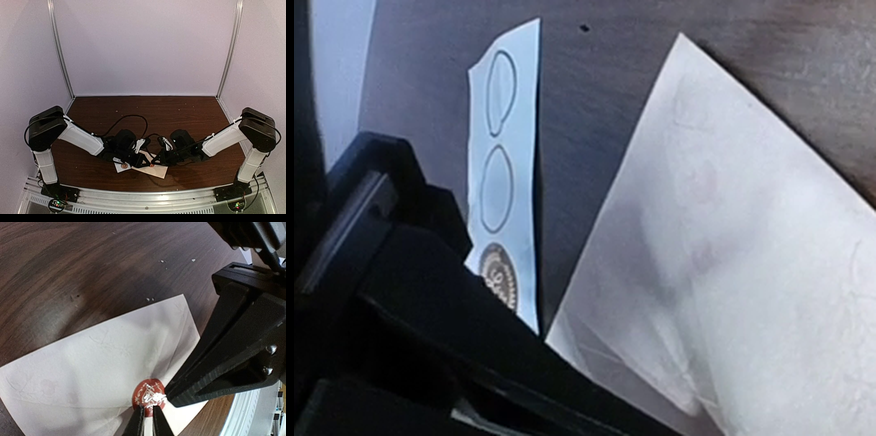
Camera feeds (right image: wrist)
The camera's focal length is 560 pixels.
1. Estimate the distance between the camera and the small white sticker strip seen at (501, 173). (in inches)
Maybe 8.0 inches.
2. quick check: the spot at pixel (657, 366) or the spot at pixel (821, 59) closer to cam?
The spot at pixel (821, 59), it seems.
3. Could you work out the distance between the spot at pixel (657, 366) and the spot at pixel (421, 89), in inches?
Somewhere around 10.0 inches.
